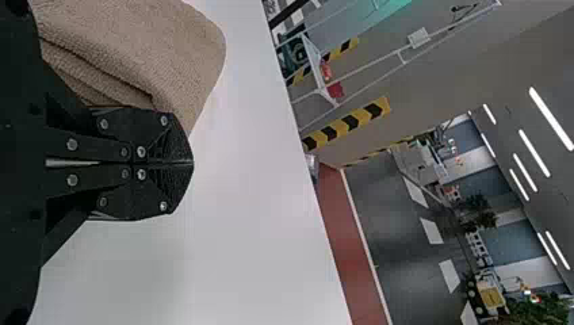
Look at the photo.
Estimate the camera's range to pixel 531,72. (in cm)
214.4
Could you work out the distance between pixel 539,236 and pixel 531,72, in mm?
11929
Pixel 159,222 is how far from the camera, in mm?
238
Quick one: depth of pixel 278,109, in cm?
50.1
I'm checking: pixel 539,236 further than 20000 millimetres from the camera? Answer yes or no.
no
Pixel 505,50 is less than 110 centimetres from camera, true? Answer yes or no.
no
